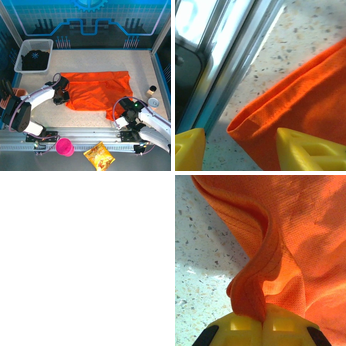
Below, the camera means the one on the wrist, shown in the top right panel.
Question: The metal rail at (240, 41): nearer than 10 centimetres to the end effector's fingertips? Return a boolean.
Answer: True

